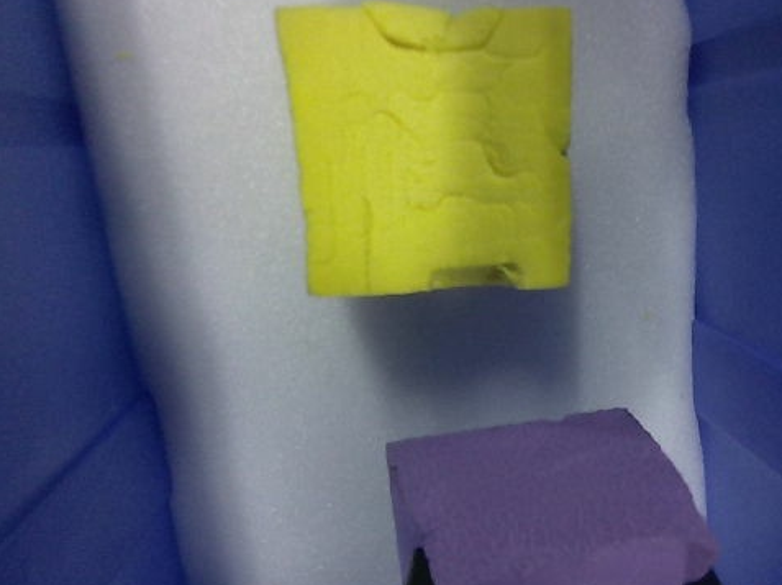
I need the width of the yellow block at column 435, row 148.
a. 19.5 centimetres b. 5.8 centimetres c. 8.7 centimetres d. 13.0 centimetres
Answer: b
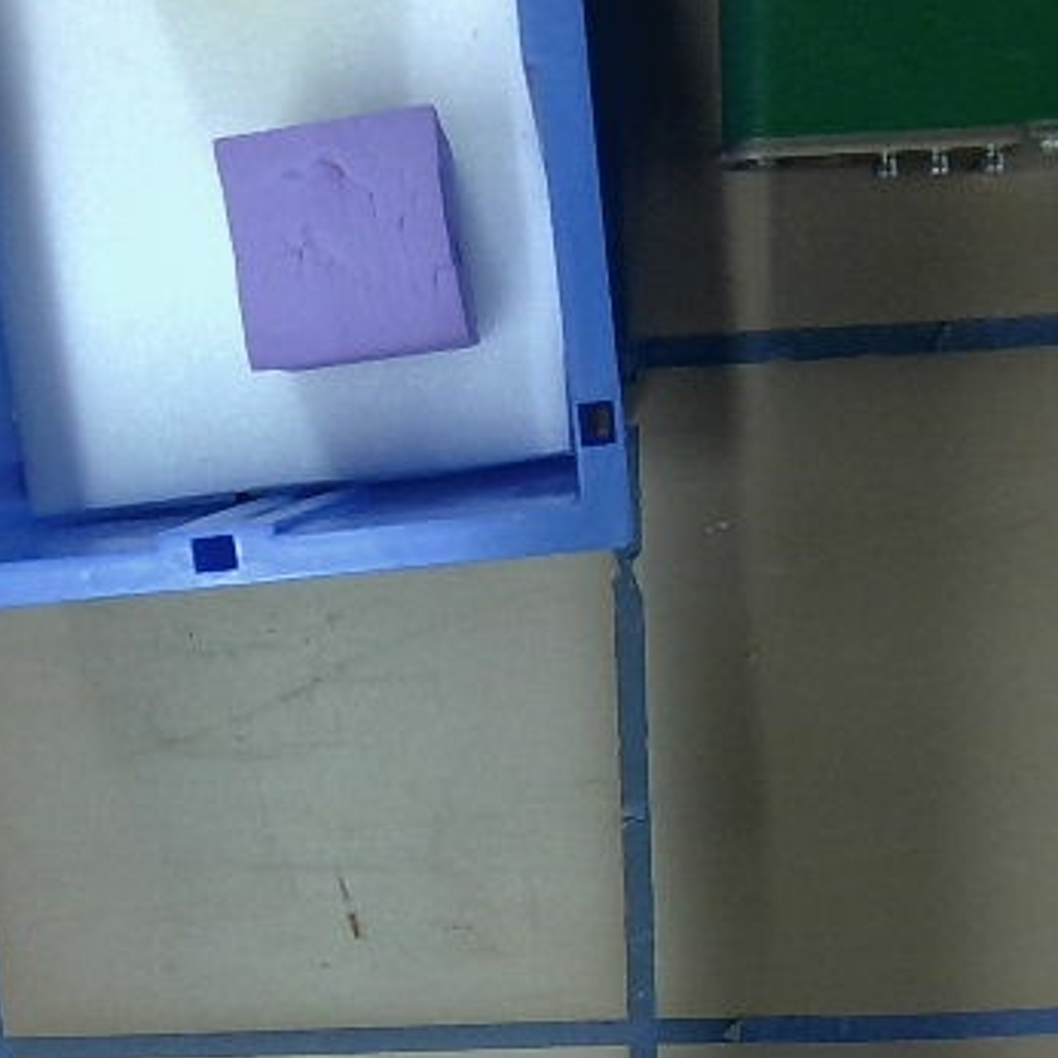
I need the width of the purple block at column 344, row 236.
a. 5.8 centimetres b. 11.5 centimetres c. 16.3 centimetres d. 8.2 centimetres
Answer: a
